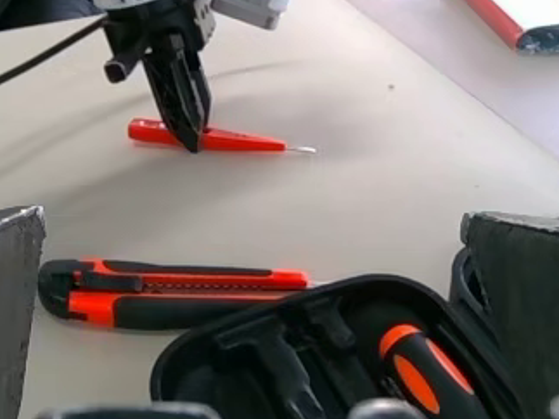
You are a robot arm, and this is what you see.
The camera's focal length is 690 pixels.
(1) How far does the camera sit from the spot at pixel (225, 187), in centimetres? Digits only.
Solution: 39.9
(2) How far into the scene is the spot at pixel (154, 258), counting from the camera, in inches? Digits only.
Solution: 13.9
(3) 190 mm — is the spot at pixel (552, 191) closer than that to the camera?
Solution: Nope.
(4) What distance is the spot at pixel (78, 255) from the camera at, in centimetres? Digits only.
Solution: 35.6
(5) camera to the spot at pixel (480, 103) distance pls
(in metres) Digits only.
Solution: 0.466
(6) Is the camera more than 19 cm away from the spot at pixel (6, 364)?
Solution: Nope.
